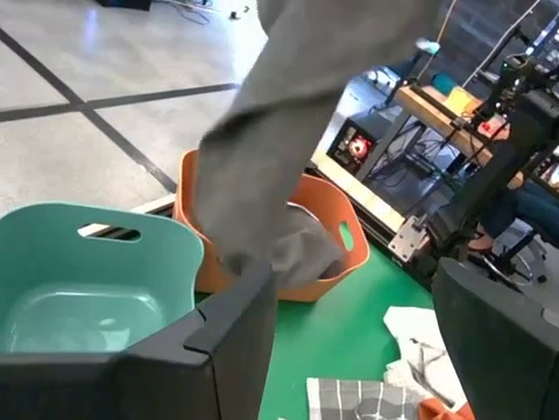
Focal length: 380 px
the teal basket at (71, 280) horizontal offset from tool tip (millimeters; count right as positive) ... -294
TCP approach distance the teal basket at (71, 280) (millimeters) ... 278
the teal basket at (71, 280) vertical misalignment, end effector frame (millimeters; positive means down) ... 162
